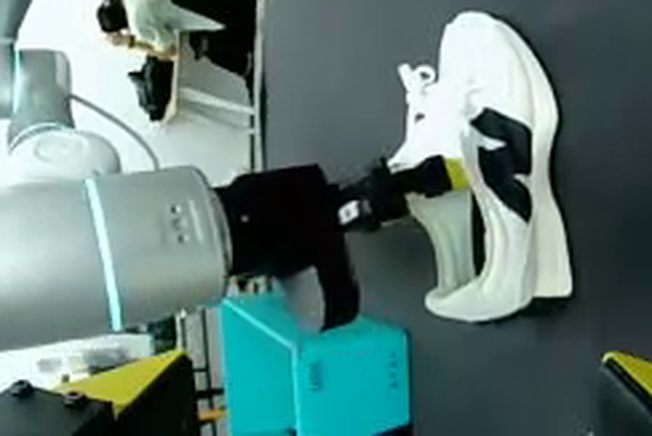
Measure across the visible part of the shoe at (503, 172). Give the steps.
Physical size: about 24.9 cm
Endpoints: (498, 315), (509, 27)
Size in pixels = sqrt((509 - 498)^2 + (315 - 27)^2) = 288 px
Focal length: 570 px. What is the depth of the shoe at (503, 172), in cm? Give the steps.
Distance from the camera = focal length * physical size / size in pixels = 570 * 24.9 / 288 = 49.3 cm
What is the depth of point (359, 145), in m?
0.82
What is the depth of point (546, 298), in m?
0.49
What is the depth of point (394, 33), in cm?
74.8
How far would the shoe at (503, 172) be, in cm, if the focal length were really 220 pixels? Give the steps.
Distance from the camera = focal length * physical size / size in pixels = 220 * 24.9 / 288 = 19.0 cm
